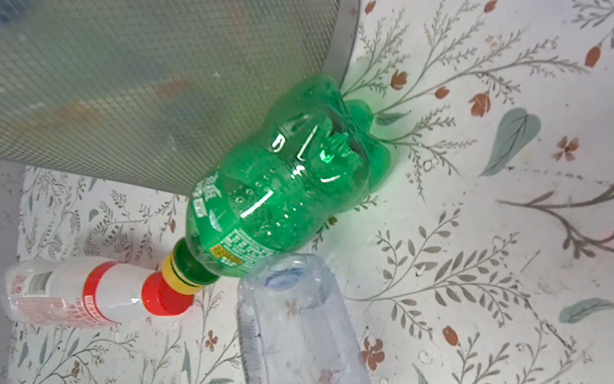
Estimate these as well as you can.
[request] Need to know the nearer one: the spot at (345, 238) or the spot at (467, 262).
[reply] spot at (467, 262)
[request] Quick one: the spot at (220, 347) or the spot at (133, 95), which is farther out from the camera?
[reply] spot at (220, 347)
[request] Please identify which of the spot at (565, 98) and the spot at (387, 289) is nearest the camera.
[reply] spot at (565, 98)
